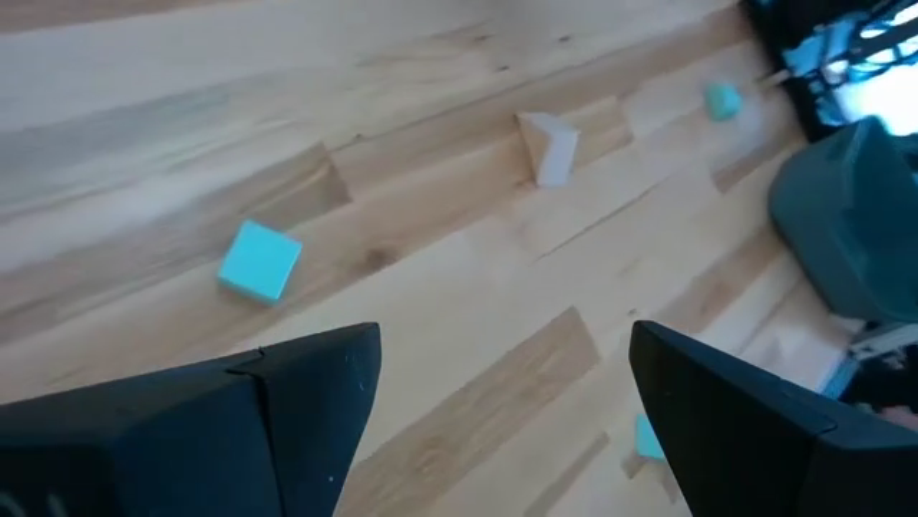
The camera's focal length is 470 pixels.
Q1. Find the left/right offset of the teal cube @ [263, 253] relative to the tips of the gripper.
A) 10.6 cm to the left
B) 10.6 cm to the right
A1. A)

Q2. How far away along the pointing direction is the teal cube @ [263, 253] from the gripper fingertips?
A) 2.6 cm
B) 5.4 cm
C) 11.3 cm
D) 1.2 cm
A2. C)

